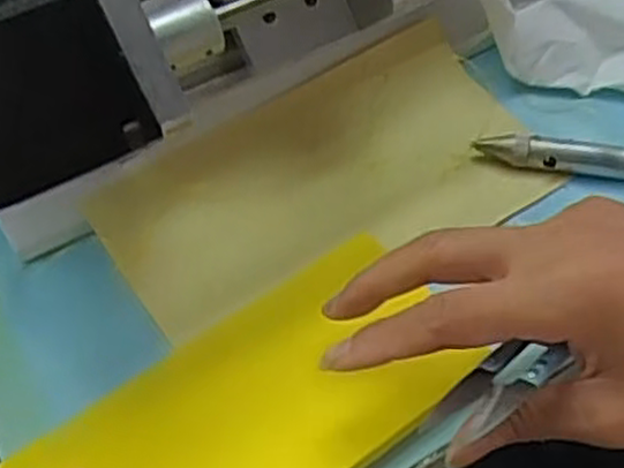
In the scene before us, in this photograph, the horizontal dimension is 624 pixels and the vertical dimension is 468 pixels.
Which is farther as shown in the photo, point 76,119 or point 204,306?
point 204,306

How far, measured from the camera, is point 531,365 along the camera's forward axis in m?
0.262

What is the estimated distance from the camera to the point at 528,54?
1.348ft

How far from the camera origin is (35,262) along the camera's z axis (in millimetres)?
378

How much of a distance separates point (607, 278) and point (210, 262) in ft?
0.589

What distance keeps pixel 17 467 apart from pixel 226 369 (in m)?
0.079

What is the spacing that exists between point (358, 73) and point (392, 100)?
2.2 cm

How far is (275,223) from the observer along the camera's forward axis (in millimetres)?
380

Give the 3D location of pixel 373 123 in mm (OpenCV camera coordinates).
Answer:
(29, -52, 406)

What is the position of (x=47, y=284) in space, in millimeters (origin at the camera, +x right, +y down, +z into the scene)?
(-111, 21, 369)

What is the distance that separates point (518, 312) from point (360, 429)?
3.30 inches

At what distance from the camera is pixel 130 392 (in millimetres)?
317

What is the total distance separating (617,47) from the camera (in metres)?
0.422

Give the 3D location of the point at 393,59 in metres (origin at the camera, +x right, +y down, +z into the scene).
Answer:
(0.041, -0.086, 0.422)

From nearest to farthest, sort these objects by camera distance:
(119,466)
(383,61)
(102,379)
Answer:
(119,466) < (102,379) < (383,61)

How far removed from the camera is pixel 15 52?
241 millimetres

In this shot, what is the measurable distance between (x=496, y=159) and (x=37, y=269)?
0.209 meters

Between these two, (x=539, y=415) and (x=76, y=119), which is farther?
(x=539, y=415)

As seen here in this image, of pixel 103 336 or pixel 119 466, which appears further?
pixel 103 336

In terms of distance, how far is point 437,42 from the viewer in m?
0.430

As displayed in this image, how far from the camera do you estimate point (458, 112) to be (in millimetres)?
413

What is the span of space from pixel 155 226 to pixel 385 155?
0.359ft

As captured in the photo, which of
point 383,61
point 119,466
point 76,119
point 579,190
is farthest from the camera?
point 383,61
